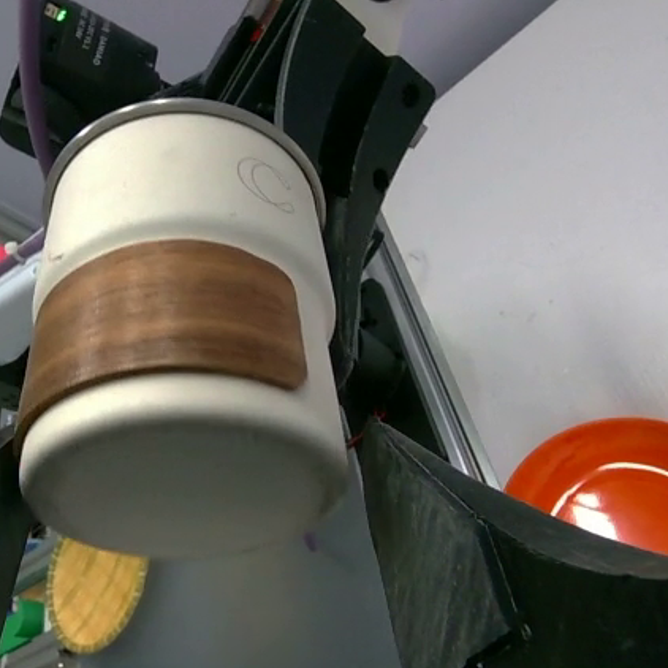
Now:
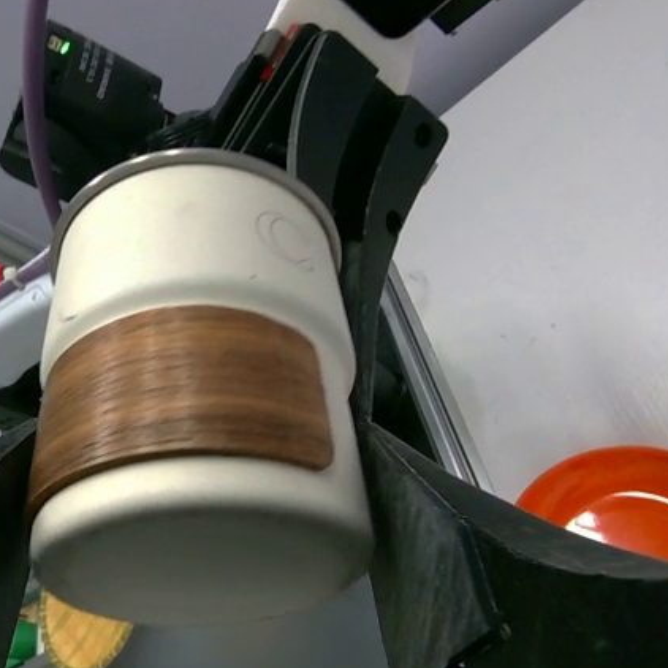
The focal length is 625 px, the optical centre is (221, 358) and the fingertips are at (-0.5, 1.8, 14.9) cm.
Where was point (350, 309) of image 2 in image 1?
[333, 258]
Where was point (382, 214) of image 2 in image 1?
[369, 171]
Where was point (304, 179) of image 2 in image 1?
[290, 134]
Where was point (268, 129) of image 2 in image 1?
[257, 88]
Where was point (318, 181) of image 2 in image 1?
[305, 138]
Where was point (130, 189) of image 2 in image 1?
[117, 137]
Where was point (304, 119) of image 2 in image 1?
[291, 77]
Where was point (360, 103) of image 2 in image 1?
[347, 63]
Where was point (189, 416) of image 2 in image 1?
[166, 336]
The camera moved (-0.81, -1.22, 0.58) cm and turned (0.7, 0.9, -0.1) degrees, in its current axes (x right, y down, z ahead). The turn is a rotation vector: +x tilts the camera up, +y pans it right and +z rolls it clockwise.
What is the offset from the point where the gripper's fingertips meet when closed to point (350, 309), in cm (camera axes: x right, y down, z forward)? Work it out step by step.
In image 1: (333, 258)
Lens distortion: small
Without the rotation = (333, 258) rotated by (-0.7, -0.9, 0.1) degrees = (323, 266)
Parallax in y = 266 − 309 = -43 px
Pixels from centre = 266 − 358 = -92 px
Depth = (focal length × move down − pixels from centre × move ahead) ÷ parallax = (625 × (-1.22) − (-92) × 0.58) ÷ (-43) = (-762.5 − (-53.36)) ÷ (-43) = -709.14 ÷ (-43) = 16.5 cm
Right of the camera = (x − centre x) × depth ÷ focal length = (350 − 221) × 16.5 ÷ 625 = 3.4 cm
Down from the camera = (y − centre y) × depth ÷ focal length = (309 − 358) × 16.5 ÷ 625 = -1.3 cm
Offset = (right, down, depth) − fingertips = (3.4, -1.3, 16.5) − (-0.5, 1.8, 14.9) = (3.9, -3.1, 1.6) cm
Between the fingers? no
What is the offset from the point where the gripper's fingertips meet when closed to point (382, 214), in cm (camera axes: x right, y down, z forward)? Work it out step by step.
In image 1: (369, 171)
Lens distortion: small
Without the rotation = (369, 171) rotated by (-0.7, -0.9, 0.1) degrees = (358, 180)
Parallax in y = 180 − 214 = -34 px
Pixels from centre = 180 − 358 = -178 px
Depth = (focal length × move down − pixels from centre × move ahead) ÷ parallax = (625 × (-1.22) − (-178) × 0.58) ÷ (-34) = (-762.5 − (-103.24)) ÷ (-34) = -659.26 ÷ (-34) = 19.4 cm
Right of the camera = (x − centre x) × depth ÷ focal length = (382 − 221) × 19.4 ÷ 625 = 5.0 cm
Down from the camera = (y − centre y) × depth ÷ focal length = (214 − 358) × 19.4 ÷ 625 = -4.5 cm
Offset = (right, down, depth) − fingertips = (5.0, -4.5, 19.4) − (-0.5, 1.8, 14.9) = (5.5, -6.3, 4.5) cm
Between the fingers? no
